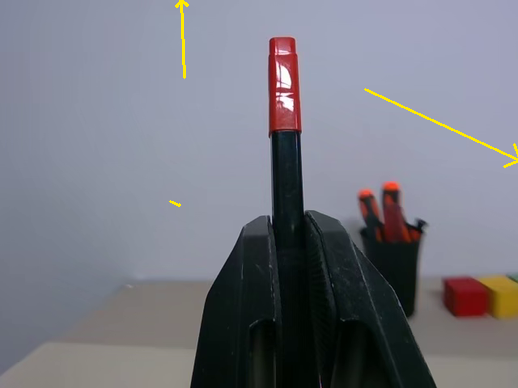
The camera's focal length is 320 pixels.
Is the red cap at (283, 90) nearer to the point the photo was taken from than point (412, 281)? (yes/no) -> yes
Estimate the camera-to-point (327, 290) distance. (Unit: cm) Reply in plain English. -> That's 6.4 cm.
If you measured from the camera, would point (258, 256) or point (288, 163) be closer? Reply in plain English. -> Point (258, 256), I think.
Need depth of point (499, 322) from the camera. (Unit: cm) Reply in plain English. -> Looks like 39.6 cm.
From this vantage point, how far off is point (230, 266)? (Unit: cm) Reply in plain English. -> 7.4 cm.
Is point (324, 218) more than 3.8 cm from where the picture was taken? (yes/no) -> yes
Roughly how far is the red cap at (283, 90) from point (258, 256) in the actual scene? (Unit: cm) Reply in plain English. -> Just about 6.1 cm.
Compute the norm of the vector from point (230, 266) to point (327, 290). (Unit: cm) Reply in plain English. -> Just about 2.2 cm.
